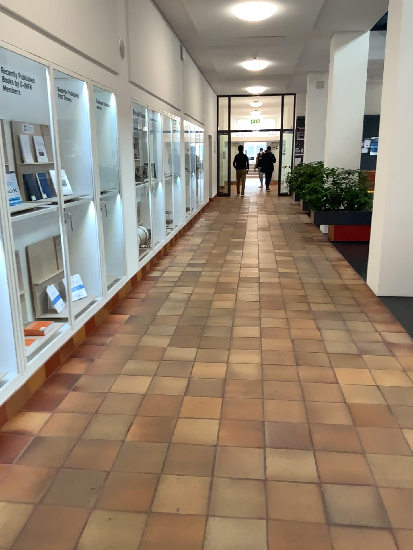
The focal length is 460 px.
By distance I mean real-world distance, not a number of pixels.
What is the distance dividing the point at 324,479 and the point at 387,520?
1.04ft

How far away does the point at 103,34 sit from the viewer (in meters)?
4.22

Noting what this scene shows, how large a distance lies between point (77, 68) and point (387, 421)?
335 cm

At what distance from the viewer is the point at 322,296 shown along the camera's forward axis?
489 centimetres

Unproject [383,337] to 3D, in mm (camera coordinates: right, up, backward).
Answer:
(1477, -570, -3805)

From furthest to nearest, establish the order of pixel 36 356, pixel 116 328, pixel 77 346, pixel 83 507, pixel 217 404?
pixel 116 328, pixel 77 346, pixel 36 356, pixel 217 404, pixel 83 507

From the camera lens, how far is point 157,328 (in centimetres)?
411

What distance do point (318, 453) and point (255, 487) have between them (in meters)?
0.43

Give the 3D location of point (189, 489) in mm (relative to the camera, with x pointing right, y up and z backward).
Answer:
(-75, -1015, -2096)

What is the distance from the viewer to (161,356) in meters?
3.54

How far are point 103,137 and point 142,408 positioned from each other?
2.94 metres

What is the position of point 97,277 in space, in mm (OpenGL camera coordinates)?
(-1070, -81, -4492)

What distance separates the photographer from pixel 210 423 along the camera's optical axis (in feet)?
8.64

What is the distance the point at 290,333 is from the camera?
3.94 m

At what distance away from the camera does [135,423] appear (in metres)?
2.64

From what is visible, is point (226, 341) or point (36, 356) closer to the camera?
point (36, 356)

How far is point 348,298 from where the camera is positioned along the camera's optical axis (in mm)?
4801

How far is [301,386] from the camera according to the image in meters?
3.02

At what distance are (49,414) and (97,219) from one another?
221 cm

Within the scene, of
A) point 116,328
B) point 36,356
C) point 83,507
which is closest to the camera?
point 83,507

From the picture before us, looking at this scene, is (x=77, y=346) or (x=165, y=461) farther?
(x=77, y=346)

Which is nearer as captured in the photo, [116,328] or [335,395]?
[335,395]

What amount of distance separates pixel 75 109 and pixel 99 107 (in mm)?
560
